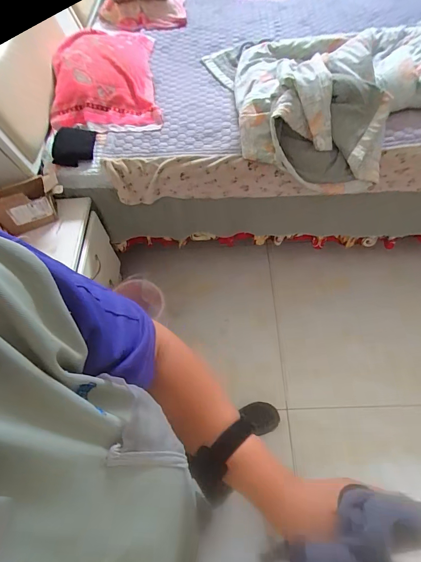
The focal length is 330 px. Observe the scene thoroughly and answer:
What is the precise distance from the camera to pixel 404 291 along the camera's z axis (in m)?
1.46

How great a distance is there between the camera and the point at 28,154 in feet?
3.67

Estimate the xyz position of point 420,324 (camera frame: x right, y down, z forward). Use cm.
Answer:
(88.9, 18.2, 140.9)

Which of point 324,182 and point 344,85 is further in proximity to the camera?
point 324,182

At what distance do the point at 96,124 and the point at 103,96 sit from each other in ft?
0.39

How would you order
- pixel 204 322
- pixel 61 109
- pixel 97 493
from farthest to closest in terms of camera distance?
pixel 204 322 → pixel 61 109 → pixel 97 493

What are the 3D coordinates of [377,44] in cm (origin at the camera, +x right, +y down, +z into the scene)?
(56.5, -80.2, 112.9)

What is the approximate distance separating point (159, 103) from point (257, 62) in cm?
40.0

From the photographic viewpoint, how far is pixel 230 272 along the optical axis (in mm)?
1618

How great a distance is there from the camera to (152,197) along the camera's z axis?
1182 mm

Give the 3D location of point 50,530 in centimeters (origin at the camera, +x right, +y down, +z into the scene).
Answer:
(-8.7, 13.6, 18.1)

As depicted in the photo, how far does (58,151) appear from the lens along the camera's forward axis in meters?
1.20

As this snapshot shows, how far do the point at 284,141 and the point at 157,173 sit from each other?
1.414ft

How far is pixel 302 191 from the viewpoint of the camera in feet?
3.87

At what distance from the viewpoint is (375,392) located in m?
1.28

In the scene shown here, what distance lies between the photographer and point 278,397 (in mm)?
1303

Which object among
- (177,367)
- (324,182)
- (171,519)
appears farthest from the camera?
(324,182)

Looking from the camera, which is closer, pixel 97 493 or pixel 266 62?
pixel 97 493

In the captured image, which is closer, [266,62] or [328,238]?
[266,62]

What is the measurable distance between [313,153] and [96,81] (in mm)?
860

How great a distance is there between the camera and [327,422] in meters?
1.27

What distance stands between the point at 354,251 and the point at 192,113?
89.5cm

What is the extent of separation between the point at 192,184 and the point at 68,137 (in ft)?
1.59
